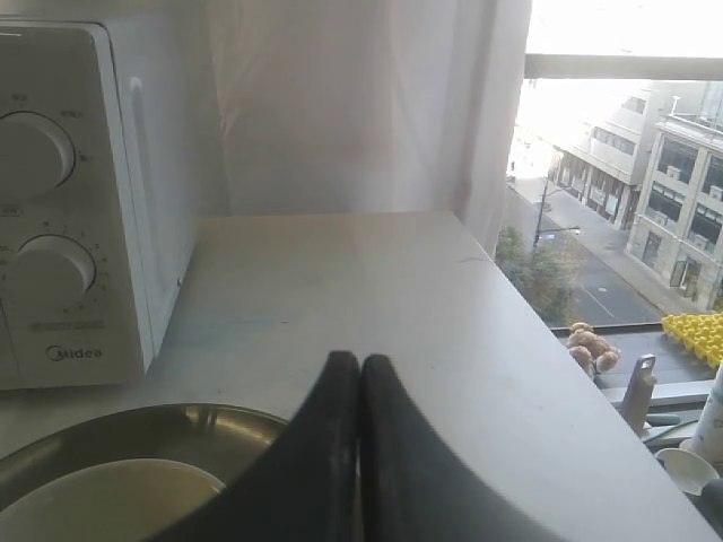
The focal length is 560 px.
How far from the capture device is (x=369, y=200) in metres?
0.838

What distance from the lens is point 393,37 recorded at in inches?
29.70

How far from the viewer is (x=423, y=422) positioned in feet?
0.288

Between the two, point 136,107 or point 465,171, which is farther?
point 465,171

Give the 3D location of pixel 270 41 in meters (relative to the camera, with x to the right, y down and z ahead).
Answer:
(-0.116, -0.270, 0.724)

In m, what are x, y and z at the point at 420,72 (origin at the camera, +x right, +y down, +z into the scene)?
(0.085, -0.248, 0.782)

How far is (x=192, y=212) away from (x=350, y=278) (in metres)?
0.190

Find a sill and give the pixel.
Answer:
(688, 391)

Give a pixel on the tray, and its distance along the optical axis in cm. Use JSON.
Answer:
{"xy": [148, 434], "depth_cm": 35.4}

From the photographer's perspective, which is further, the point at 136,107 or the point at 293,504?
the point at 136,107

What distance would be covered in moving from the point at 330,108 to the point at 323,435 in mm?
728

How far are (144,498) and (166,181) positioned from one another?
27.6 cm

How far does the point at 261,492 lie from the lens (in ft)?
0.223

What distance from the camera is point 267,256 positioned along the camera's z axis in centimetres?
65.1

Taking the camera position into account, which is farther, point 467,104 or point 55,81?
point 467,104

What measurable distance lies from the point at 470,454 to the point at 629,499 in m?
0.098

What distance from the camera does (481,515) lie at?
0.212 feet

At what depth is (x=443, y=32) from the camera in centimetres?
76.6

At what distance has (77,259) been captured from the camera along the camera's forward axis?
0.346 m
